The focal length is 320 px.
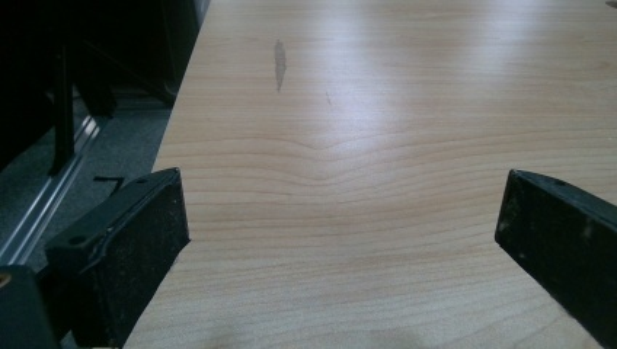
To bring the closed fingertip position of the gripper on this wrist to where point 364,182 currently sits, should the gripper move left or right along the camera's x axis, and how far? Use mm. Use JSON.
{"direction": "right", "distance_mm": 25}

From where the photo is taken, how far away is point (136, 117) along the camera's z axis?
1.25 m

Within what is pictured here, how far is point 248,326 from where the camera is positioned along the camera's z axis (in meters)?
0.14

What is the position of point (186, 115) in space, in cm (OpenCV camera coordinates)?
(-9.4, -4.6, 24.3)

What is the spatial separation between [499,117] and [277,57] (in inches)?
7.94

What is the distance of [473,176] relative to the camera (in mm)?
202

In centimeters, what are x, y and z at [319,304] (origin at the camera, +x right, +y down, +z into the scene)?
(0.5, 6.0, 14.5)

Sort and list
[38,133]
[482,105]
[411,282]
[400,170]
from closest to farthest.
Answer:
[411,282] < [400,170] < [482,105] < [38,133]

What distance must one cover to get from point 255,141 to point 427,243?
0.13m

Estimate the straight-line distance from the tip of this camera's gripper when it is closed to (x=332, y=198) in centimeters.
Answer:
7.8

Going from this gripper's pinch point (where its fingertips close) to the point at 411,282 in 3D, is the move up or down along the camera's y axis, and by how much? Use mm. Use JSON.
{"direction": "down", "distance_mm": 50}

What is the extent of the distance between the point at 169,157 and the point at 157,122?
3.793ft

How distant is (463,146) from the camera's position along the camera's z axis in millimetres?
223

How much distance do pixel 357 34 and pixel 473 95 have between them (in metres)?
0.14

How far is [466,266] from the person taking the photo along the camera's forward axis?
0.16 m

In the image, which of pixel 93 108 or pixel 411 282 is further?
pixel 93 108

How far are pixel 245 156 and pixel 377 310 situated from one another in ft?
0.41

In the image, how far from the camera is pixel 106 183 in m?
1.01

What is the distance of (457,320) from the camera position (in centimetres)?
14.0

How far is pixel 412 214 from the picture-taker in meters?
0.18

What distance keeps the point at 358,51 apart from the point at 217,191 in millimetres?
210

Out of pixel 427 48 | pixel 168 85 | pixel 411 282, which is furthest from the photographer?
pixel 168 85

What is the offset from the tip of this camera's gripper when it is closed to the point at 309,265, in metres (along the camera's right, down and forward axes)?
(-0.010, 0.044, 0.047)

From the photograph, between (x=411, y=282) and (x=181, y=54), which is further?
(x=181, y=54)

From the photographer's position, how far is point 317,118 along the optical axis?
0.24 m

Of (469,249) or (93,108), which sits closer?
(469,249)

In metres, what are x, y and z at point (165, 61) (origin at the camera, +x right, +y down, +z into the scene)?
(-0.506, -0.399, 1.107)
